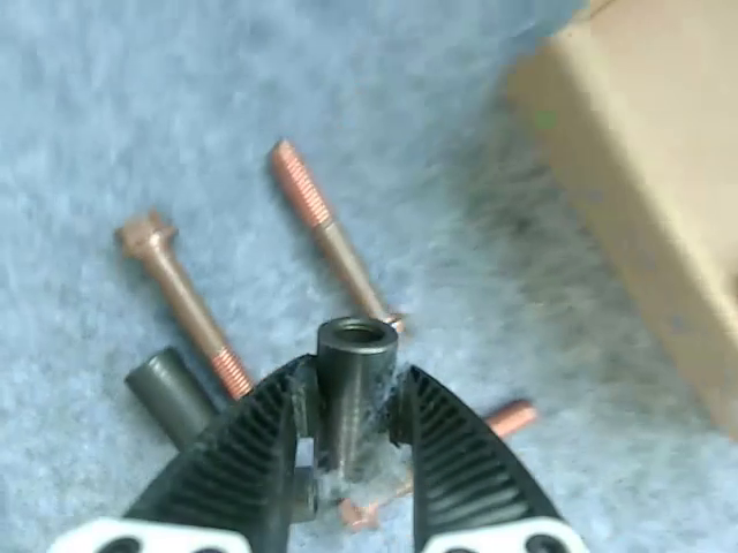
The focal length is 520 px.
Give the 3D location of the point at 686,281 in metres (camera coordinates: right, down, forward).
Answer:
(0.076, 0.001, 0.130)

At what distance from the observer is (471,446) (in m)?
0.096

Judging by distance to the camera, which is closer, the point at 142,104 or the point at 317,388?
the point at 317,388

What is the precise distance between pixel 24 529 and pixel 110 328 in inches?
3.14

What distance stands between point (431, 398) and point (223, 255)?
0.092 metres

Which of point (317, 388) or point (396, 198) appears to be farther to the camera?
point (396, 198)

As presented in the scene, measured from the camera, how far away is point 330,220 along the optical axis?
0.538ft

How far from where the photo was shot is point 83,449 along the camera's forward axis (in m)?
0.178

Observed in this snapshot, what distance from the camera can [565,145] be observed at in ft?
0.474

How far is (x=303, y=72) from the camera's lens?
162 millimetres

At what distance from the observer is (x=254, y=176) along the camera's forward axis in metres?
0.167

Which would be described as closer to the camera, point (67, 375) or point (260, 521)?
point (260, 521)

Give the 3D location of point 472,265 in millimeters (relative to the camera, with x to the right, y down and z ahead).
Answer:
(30, -4, 174)

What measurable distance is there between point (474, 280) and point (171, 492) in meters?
0.118

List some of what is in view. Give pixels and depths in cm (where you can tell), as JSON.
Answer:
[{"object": "dark sleeve", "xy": [354, 342]}, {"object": "box wall", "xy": [646, 230], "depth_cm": 13.2}]

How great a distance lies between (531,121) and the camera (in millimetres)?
159

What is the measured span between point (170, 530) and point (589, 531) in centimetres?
16.7

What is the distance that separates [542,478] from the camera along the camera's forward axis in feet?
0.610
